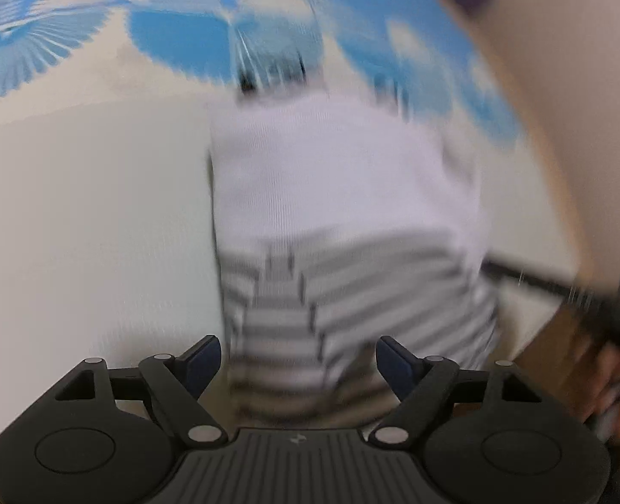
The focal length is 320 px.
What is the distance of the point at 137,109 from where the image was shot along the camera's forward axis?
0.646 ft

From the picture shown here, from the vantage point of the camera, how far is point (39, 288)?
0.448 feet

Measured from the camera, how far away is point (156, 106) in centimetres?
20.5

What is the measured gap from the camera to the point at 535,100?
908mm

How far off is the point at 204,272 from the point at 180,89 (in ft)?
0.578

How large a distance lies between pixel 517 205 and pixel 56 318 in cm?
66.8

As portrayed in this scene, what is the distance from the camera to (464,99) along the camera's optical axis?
1.766 ft

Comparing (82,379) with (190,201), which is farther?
(190,201)

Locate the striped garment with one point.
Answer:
(344,201)

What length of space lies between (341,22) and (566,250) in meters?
0.759

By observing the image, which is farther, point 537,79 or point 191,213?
point 537,79

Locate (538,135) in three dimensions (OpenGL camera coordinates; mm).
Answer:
(793, 413, -835)

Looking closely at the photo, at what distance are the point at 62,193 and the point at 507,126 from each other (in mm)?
853

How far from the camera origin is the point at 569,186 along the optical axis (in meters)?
0.888

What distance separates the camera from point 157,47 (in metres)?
0.245

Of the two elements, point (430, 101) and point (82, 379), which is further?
point (430, 101)

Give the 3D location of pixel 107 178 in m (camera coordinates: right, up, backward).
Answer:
(-0.132, 0.050, -0.174)

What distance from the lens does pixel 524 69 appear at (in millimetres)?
896
